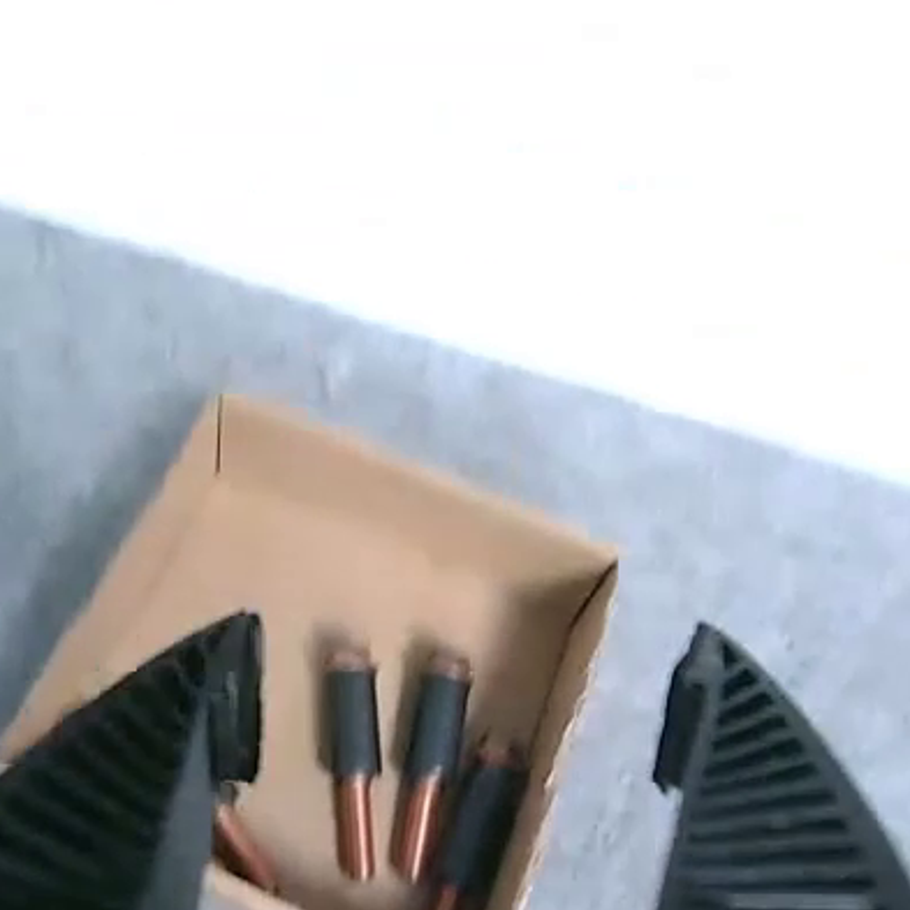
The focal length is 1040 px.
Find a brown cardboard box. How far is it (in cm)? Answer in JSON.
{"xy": [279, 517], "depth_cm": 41.1}
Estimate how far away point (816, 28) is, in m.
0.308
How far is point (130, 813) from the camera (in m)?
0.092
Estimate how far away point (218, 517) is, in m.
0.407
